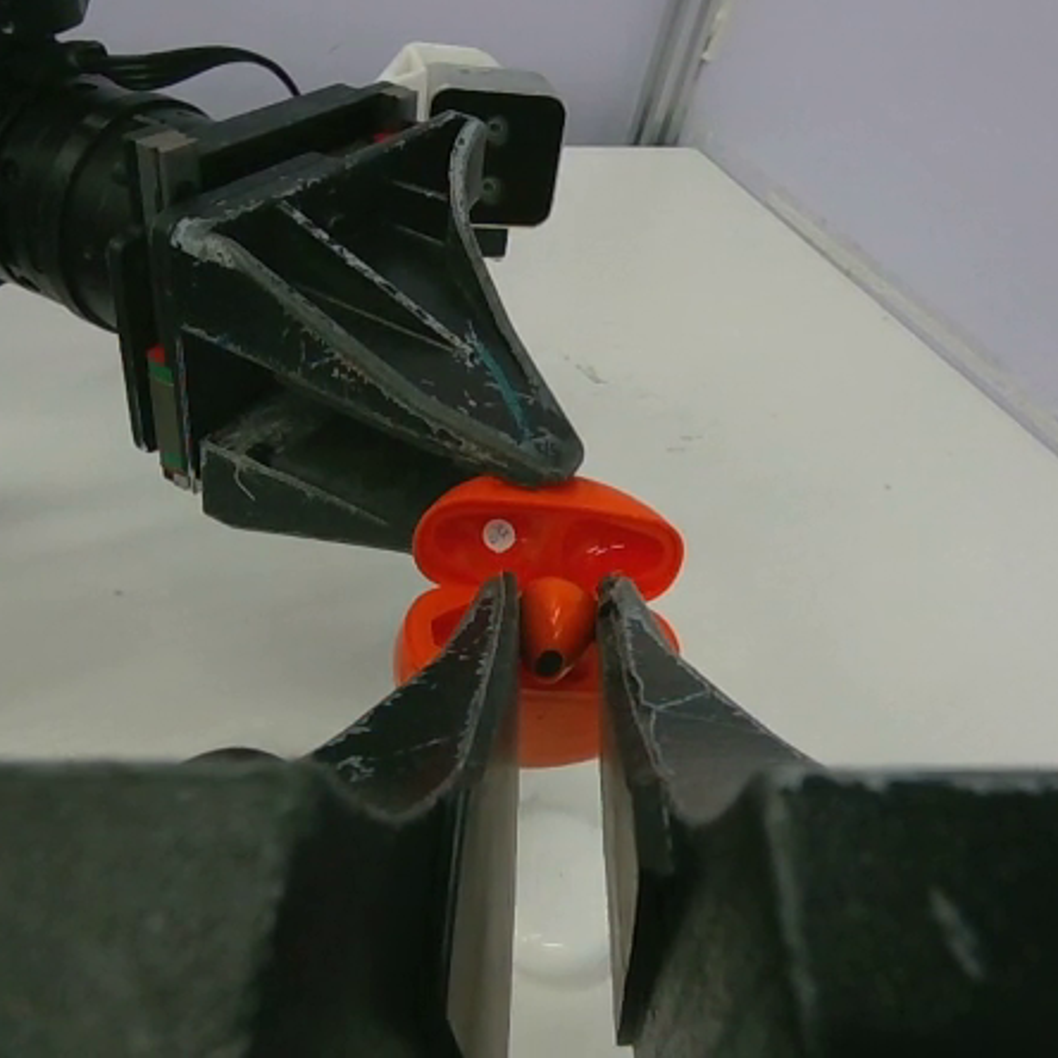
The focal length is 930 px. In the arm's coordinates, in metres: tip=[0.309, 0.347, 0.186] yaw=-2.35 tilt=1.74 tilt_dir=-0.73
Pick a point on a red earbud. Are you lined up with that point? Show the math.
Red earbud: pixel (554, 625)
Going straight down, the gripper lands at: (400, 1002)
Gap right in the picture ≈ -0.001 m
Gap up in the picture ≈ -0.007 m (measured parallel to the ground, though from here the point appears above the landing spot)
Picture right, in the arm's axes = (cos(yaw), sin(yaw)) = (cos(-2.35), sin(-2.35)) = (-0.703, -0.711)
Picture up, in the arm's axes = (-sin(yaw), cos(yaw)) = (0.711, -0.703)
Move = gap right × picture right + gap up × picture up = -0.001 × (-0.703, -0.711) + (-0.007) × (0.711, -0.703) = (-0.004, 0.006) m
Target = tip + move = (0.309, 0.347) + (-0.004, 0.006) = (0.305, 0.353) m
Length of the move = √((-0.004)² + 0.006²) = 0.007 m
Lined up (within 0.02 m)? 0.007 < 0.02, so yes
